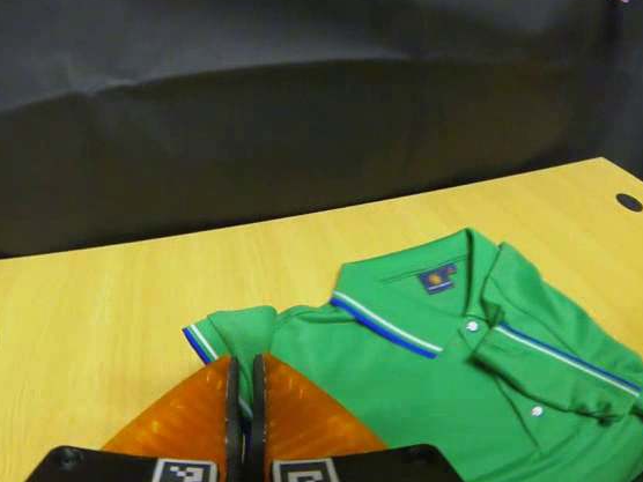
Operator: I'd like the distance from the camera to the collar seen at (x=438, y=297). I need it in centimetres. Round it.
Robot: 28cm
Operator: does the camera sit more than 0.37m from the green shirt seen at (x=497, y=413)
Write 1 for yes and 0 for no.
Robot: 0
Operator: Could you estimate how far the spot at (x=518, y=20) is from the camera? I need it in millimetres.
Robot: 317mm
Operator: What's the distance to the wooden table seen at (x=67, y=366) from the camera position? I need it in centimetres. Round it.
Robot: 21cm
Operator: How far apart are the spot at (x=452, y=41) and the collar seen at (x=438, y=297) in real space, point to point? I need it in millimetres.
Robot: 285mm
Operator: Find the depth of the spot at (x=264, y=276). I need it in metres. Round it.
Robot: 0.30m
